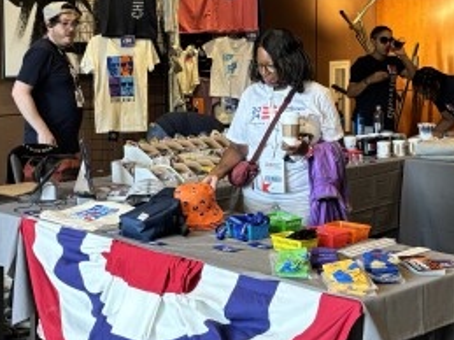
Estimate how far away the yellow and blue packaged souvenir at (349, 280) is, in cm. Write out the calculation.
Edge pixels: (321, 277), (376, 286)
Physical size ≈ 17.4 cm
Size in the image = √((376 − 321)² + (286 − 277)²) = 56 px
Focal length ≈ 990 px
Depth = focal length × physical size / size in the image = 990 × 17.4 / 56 = 307.6 cm
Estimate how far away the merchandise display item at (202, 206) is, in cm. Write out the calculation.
Edge pixels: (191, 182), (208, 230)
Physical size ≈ 20.2 cm
Size in the image = √((208 − 191)² + (230 − 182)²) = 51 px
Depth = focal length × physical size / size in the image = 990 × 20.2 / 51 = 392.1 cm
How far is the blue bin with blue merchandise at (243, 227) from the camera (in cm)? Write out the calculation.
Edge pixels: (217, 229), (269, 227)
Physical size ≈ 19.5 cm
Size in the image = √((269 − 217)² + (229 − 227)²) = 52 px
Depth = focal length × physical size / size in the image = 990 × 19.5 / 52 = 371.2 cm
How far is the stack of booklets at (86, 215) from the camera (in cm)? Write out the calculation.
Edge pixels: (41, 211), (127, 211)
Physical size ≈ 35.4 cm
Size in the image = 127 − 41 = 86 px
Depth = focal length × physical size / size in the image = 990 × 35.4 / 86 = 407.5 cm
